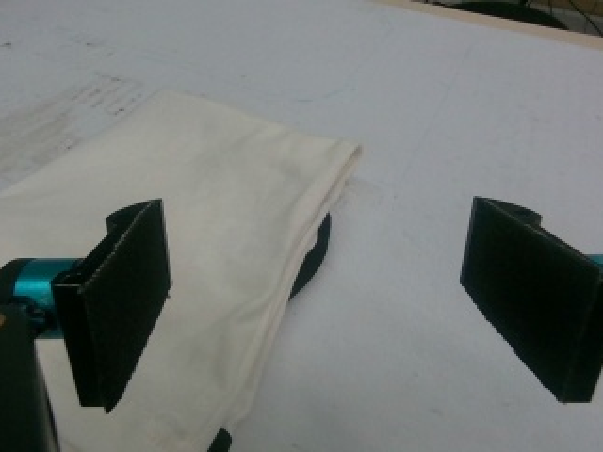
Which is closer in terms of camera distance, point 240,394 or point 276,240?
point 240,394

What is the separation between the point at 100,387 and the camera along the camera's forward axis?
71 millimetres

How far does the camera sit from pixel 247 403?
15.7cm

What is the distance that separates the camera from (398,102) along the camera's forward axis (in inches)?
11.81

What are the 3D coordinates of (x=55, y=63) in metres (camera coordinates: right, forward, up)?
(-0.208, 0.331, 0.138)

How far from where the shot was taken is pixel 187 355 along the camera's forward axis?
168 mm

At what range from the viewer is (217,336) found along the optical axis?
6.88 inches

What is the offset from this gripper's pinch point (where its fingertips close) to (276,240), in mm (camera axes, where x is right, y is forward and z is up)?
(-15, 98, -1)

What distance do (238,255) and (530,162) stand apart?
0.188 metres

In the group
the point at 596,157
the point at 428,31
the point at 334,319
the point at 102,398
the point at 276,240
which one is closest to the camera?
the point at 102,398

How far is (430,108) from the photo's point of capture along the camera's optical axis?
0.297 m

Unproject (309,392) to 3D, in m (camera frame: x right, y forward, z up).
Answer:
(0.003, 0.161, -0.066)

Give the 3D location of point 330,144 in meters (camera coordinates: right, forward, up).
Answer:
(0.018, 0.258, 0.051)

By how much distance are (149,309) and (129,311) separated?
0.011m

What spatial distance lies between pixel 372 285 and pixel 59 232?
161 millimetres

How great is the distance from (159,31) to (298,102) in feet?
0.586

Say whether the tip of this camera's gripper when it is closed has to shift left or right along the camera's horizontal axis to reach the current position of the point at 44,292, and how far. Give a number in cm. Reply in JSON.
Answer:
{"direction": "left", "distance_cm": 4.9}

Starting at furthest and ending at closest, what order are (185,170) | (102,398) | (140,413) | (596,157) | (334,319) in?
(596,157) > (185,170) > (334,319) > (140,413) > (102,398)

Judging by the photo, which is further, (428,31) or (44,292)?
(428,31)

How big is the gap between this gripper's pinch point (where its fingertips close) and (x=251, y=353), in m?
0.077

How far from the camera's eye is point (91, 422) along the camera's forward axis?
148mm

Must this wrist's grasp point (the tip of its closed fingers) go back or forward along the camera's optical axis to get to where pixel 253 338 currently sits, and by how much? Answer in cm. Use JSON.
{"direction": "forward", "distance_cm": 6.3}

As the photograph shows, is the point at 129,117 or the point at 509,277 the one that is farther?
the point at 129,117

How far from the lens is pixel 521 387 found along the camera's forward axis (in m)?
0.167

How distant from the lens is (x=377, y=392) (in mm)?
163

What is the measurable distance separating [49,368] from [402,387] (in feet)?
0.467

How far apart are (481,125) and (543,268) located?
23.0cm
